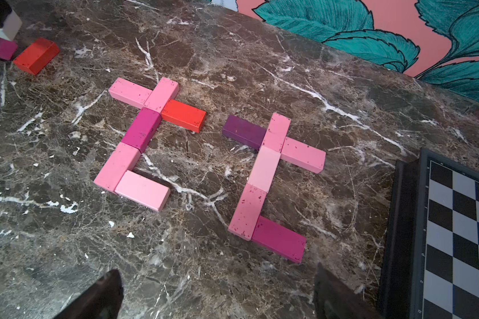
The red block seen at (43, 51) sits 420mm from the gripper's fingertips.
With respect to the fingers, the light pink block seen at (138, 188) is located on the left.
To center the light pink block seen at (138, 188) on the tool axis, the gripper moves 99mm to the left and 39mm down.
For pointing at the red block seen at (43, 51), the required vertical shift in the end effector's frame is up.
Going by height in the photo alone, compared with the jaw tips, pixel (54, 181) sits higher.
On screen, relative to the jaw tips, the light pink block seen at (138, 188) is higher.
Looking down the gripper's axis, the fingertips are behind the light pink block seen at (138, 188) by 140mm.
